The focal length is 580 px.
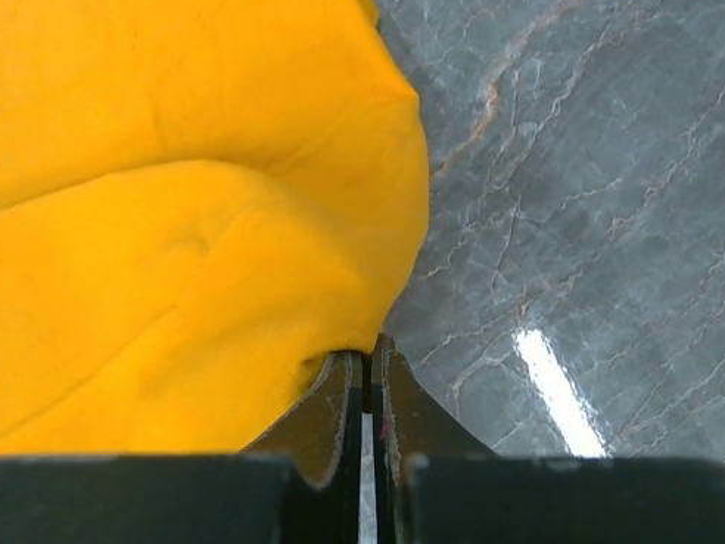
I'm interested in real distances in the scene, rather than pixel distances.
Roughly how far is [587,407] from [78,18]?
0.391 m

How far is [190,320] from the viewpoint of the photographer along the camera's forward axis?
303 mm

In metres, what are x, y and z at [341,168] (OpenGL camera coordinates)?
(-0.011, 0.056, -0.314)

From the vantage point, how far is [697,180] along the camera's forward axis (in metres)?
0.295

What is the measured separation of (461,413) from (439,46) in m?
0.207

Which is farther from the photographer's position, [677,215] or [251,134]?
[251,134]

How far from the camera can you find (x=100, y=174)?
359 millimetres

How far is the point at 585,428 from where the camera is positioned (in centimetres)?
29.7

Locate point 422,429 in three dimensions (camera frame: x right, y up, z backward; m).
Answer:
(0.009, -0.023, -0.085)

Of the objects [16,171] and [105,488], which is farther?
[16,171]

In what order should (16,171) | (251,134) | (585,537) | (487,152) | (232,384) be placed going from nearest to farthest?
1. (585,537)
2. (232,384)
3. (487,152)
4. (251,134)
5. (16,171)

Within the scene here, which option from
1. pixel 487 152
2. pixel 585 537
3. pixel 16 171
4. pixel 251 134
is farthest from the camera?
pixel 16 171

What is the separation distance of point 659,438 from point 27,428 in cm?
35.7

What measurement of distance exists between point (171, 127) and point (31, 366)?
0.169 m

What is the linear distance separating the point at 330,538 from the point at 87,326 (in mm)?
333

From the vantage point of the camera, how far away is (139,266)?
1.084 feet

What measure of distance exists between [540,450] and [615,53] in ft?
0.714

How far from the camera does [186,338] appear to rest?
0.303 m

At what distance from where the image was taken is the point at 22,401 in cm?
35.3

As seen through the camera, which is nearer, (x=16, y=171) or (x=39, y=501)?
(x=39, y=501)

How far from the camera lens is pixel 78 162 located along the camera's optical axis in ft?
1.180

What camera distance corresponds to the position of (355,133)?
31.7cm

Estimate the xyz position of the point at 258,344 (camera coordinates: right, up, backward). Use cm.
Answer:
(-5.1, -3.6, -28.7)
